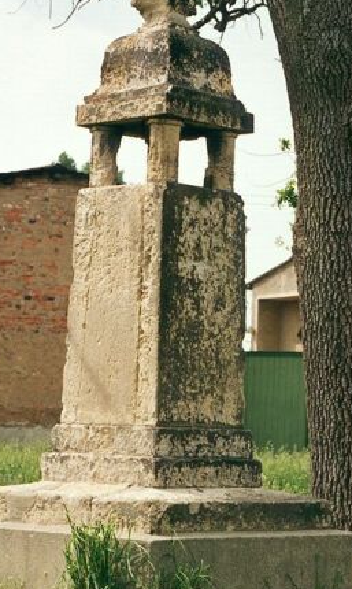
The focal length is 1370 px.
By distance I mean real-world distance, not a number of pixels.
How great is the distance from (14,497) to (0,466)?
6625mm

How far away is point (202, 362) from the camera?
7163mm

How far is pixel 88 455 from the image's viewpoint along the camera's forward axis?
720 centimetres

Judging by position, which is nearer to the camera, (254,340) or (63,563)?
(63,563)

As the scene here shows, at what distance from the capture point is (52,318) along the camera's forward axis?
79.6 ft

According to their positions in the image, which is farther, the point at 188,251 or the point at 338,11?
the point at 338,11

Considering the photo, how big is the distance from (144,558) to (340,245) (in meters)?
4.08

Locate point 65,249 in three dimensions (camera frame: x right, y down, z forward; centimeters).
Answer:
(-195, -78, 2424)

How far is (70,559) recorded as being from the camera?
251 inches

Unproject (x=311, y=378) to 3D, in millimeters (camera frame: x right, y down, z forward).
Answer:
(987, 614, 9961)

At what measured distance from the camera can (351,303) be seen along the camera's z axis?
32.0ft

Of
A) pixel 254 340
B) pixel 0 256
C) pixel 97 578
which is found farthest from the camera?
pixel 254 340

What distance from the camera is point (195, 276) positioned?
7172 mm

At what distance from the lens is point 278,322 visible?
33.2 metres

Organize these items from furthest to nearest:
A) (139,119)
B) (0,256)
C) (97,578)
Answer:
1. (0,256)
2. (139,119)
3. (97,578)

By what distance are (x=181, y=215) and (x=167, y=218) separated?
0.09 m

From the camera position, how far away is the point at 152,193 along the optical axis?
717 cm

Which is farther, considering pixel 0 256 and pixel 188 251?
pixel 0 256

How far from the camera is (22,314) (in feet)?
78.8

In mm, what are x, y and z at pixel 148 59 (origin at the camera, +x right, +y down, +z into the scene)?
(-149, -1282, 7512)

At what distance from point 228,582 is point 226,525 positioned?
332mm

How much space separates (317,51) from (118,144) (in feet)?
8.91

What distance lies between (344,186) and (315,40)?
1.09 meters
